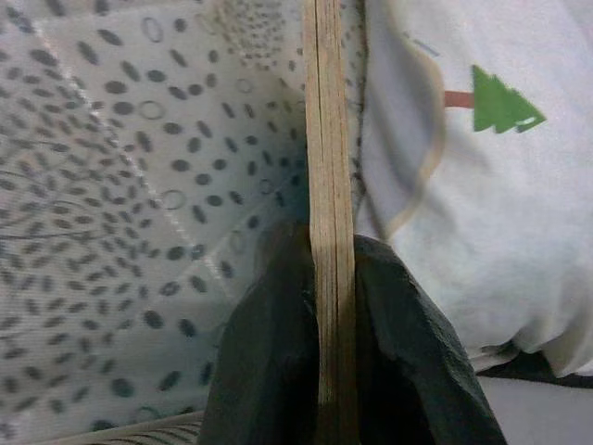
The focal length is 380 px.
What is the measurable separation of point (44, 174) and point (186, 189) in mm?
51

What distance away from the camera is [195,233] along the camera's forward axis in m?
0.16

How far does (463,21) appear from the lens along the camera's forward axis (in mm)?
239

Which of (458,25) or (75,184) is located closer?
(75,184)

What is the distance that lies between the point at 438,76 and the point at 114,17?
0.19m

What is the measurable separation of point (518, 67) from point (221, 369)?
0.24m

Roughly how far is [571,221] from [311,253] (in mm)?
194

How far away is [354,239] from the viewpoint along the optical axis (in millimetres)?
88

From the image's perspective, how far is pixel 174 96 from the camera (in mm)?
162

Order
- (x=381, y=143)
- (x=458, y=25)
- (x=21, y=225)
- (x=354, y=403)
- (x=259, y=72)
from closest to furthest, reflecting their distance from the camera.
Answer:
(x=354, y=403) → (x=21, y=225) → (x=259, y=72) → (x=458, y=25) → (x=381, y=143)

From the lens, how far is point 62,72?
0.430 ft

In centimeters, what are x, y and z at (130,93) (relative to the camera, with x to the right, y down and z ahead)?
(-6.6, -5.0, 14.8)

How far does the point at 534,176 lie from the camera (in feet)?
0.69

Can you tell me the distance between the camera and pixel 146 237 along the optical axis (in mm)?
141

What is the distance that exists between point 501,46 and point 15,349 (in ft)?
0.90

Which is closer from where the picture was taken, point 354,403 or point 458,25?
point 354,403

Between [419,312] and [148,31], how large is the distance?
0.519ft

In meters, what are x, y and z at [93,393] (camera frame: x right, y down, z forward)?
(-0.065, 0.055, 0.119)

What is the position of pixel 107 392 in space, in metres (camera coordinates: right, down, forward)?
(-0.062, 0.056, 0.122)

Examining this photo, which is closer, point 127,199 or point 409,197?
point 127,199

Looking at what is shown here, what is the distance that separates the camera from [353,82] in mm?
275

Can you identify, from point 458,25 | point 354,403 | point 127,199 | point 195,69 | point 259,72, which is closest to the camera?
point 354,403

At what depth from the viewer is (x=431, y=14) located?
25.5cm
